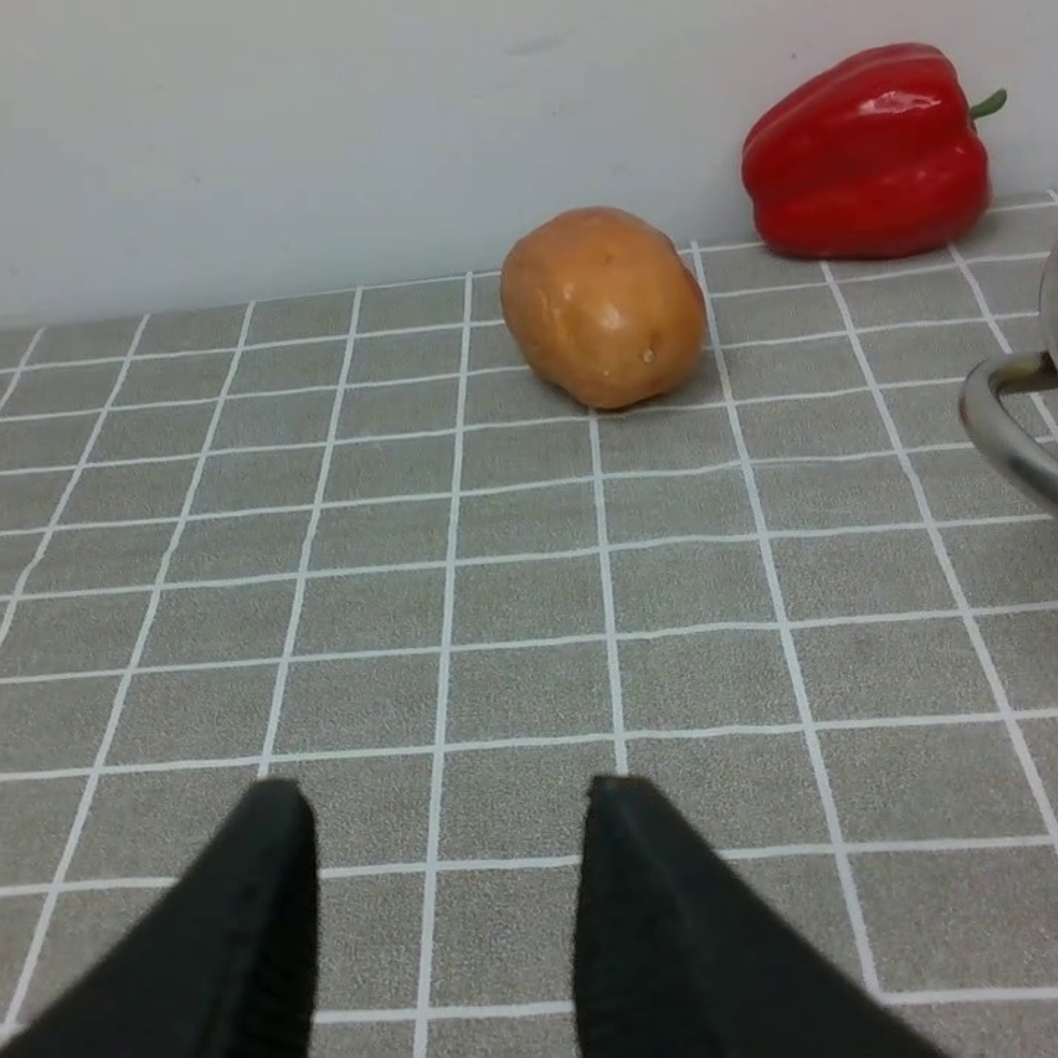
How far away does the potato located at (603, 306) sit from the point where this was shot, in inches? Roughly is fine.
17
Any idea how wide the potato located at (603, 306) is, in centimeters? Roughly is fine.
6
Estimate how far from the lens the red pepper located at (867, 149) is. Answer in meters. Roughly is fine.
0.50
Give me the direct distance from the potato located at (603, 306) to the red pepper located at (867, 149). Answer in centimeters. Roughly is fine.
14
